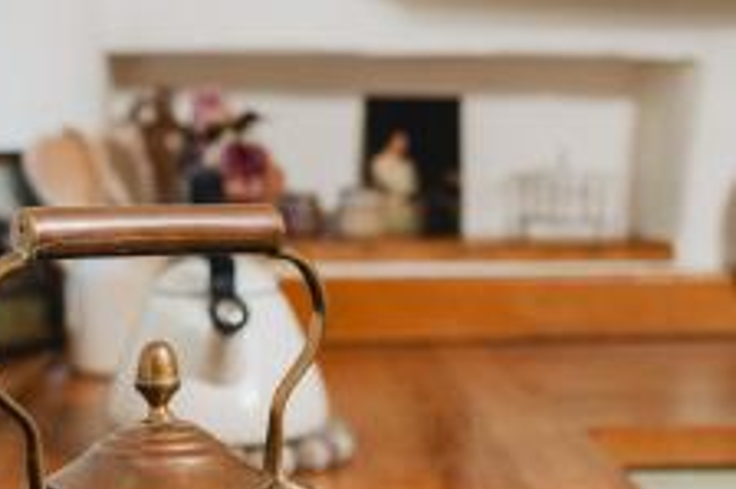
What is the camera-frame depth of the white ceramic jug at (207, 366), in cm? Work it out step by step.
Edges: (109, 408), (332, 408)
Actual size parallel to the image plane ≈ 19.0 cm
Size in the image = 332 - 109 = 223 px
Focal length ≈ 1480 px
Distance = focal length * actual size / size in the image = 1480 * 19.0 / 223 = 126.1 cm
